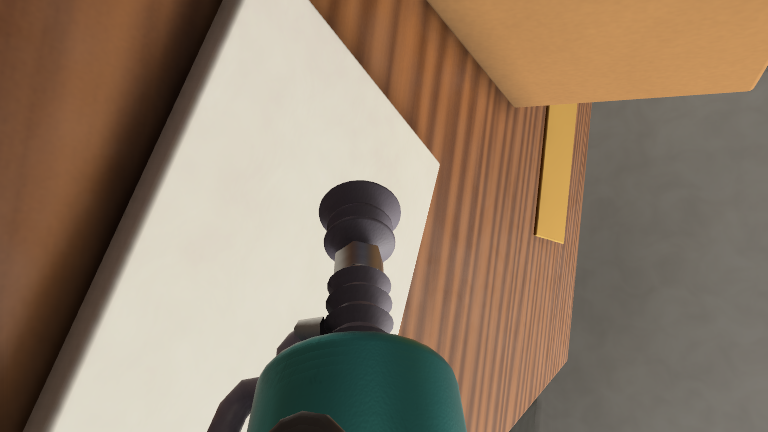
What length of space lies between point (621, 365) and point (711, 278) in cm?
137.7

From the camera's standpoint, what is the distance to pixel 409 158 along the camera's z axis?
0.317m

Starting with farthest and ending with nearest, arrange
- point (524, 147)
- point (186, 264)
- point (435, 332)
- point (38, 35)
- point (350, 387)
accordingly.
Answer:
1. point (524, 147)
2. point (435, 332)
3. point (186, 264)
4. point (38, 35)
5. point (350, 387)

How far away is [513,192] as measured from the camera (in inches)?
24.42

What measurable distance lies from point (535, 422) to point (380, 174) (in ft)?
19.596

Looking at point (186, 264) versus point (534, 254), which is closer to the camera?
point (186, 264)

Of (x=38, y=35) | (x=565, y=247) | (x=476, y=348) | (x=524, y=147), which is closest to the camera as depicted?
(x=38, y=35)

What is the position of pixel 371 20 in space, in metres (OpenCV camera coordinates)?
(-0.009, -0.138, 0.289)

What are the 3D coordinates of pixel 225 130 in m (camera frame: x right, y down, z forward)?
(-0.070, -0.038, 0.180)

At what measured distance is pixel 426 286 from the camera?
1.293ft

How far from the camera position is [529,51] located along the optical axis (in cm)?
41.4

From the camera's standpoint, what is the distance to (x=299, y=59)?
0.699ft

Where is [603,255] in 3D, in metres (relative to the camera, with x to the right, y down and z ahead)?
(2.707, 0.487, 5.040)

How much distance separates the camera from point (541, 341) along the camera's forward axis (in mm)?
884

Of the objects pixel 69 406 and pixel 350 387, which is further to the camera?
pixel 69 406

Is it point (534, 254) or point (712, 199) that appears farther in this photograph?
point (712, 199)

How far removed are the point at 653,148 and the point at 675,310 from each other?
189.1 centimetres

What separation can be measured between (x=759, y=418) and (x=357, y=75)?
5858mm

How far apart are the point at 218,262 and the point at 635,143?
228.63 inches

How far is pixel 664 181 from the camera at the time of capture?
4.784 m

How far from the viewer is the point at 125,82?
0.522 ft

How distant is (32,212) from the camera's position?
13.8cm

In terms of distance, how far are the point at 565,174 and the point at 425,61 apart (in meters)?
0.697
